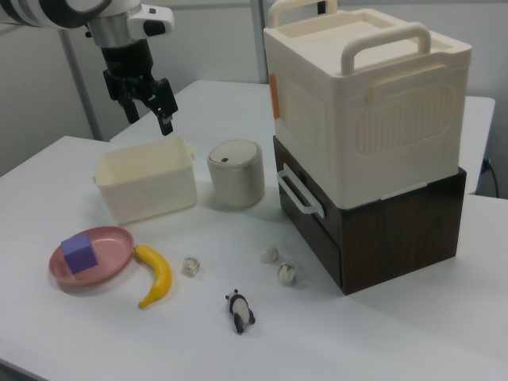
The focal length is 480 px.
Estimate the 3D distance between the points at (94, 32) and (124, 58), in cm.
5.7
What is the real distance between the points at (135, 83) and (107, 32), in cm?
10.4
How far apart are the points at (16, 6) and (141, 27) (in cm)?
17.3
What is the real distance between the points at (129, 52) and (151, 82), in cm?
5.9
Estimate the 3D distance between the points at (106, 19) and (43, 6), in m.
0.111
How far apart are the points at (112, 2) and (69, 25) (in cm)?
8.3
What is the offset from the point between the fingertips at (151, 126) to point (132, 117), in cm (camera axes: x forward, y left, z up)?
1.6, 3.7, 2.0
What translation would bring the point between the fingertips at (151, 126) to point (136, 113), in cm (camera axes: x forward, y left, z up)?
1.9, 3.2, 2.8
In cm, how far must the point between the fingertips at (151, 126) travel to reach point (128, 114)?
4.9
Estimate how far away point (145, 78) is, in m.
0.792
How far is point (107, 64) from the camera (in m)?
0.783
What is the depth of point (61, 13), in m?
0.631
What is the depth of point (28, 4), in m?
0.628
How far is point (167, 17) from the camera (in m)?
0.744
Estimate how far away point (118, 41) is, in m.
0.737
